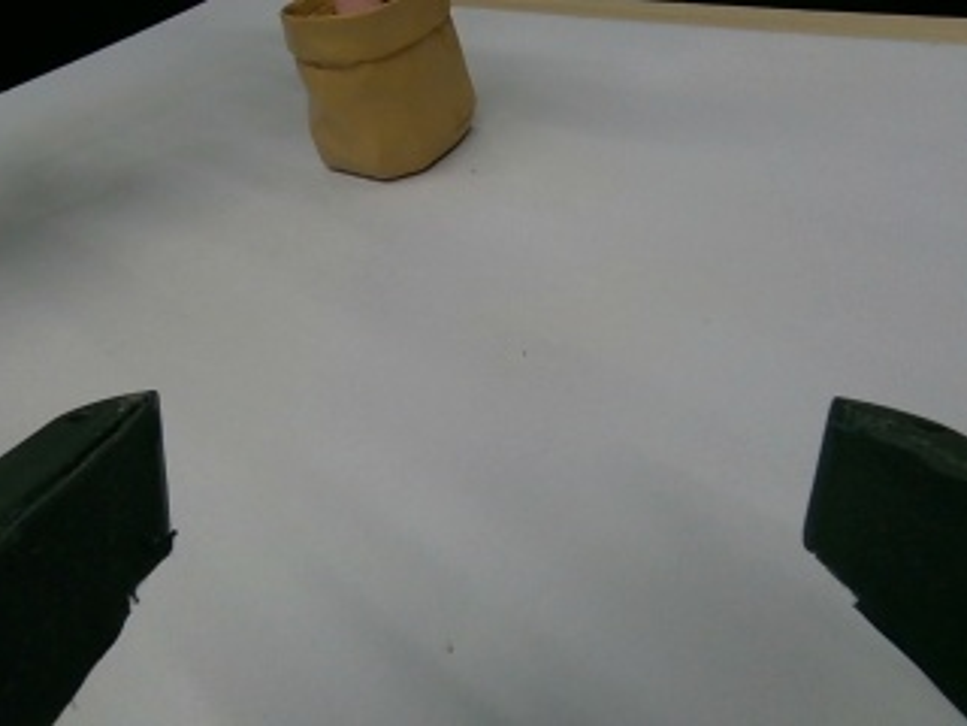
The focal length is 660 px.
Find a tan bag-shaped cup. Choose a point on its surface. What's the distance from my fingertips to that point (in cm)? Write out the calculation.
Where the fingertips would meet: pixel (470, 401), depth ≈ 11.2 cm
Tan bag-shaped cup: pixel (379, 58), depth ≈ 27.6 cm
Forward = object depth - fingertip depth = 27.6 - 11.2 = 16.4 cm
Right of the fingertips ≈ -2.6 cm
Down from the fingertips ≈ -13.4 cm
Straight-line distance = √(forward² + right² + down²) = √(16.4² + (-2.6)² + (-13.4)²) = 21.3 cm
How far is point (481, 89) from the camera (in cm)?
37.4
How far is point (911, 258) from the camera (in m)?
0.218
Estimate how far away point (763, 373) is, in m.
0.195
